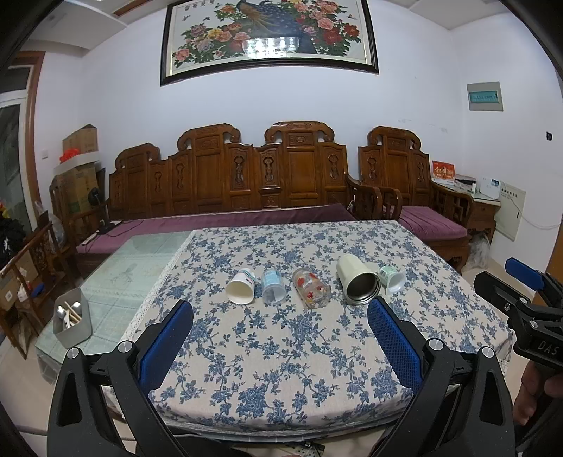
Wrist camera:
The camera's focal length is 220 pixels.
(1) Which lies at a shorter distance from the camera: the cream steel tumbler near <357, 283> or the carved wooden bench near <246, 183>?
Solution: the cream steel tumbler
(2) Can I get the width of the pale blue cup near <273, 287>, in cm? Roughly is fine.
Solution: 5 cm
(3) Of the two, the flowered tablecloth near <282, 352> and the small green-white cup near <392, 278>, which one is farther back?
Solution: the small green-white cup
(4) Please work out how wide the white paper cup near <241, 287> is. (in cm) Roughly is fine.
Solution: 7 cm
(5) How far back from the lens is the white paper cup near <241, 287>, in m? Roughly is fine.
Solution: 0.50 m
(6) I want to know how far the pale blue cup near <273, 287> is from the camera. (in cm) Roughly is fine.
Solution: 49 cm
